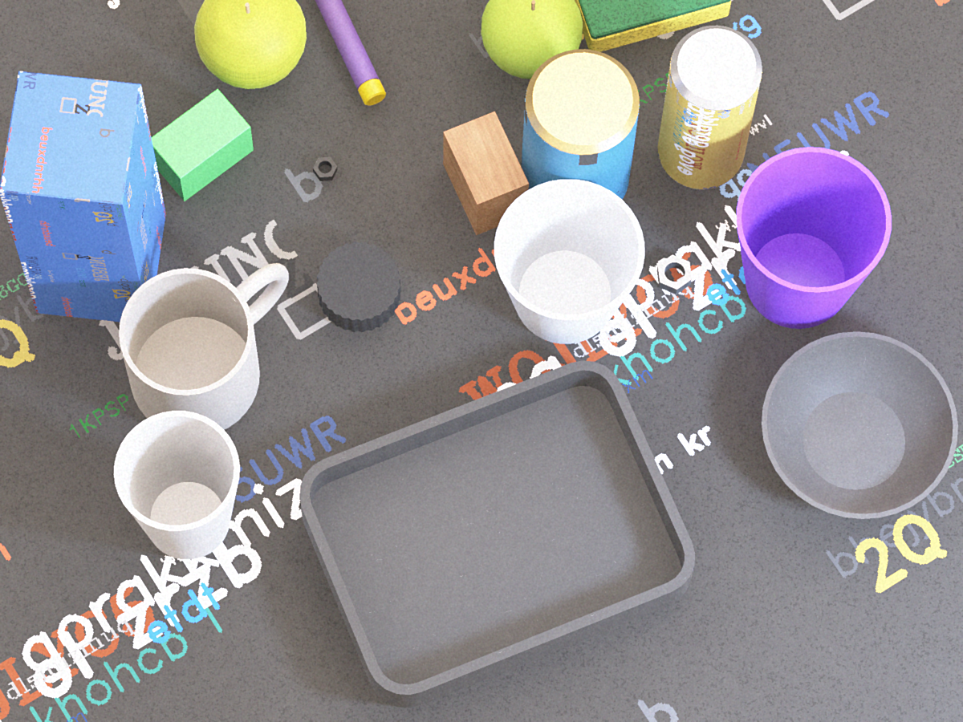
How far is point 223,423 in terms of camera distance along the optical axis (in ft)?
7.128

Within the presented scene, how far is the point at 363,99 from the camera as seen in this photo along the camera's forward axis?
7.360ft

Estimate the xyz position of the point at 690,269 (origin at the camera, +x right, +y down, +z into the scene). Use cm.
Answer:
(12.6, -5.6, 222.0)

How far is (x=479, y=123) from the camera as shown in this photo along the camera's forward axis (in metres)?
2.193

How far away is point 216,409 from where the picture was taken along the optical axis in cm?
214.3

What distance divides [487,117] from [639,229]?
0.124m

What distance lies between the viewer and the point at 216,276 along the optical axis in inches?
83.85

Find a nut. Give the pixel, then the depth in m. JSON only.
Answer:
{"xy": [322, 163], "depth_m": 2.235}

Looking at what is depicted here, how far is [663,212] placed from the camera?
2.232 metres

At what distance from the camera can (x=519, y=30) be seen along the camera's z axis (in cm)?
221.0

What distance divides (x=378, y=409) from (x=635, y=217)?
0.194 meters

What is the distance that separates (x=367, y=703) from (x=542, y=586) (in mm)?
123

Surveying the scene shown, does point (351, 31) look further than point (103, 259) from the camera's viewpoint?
Yes

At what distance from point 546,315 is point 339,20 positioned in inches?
10.10

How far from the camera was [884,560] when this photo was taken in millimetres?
2163

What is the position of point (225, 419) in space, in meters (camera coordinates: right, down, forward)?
(-0.151, 0.035, 2.169)
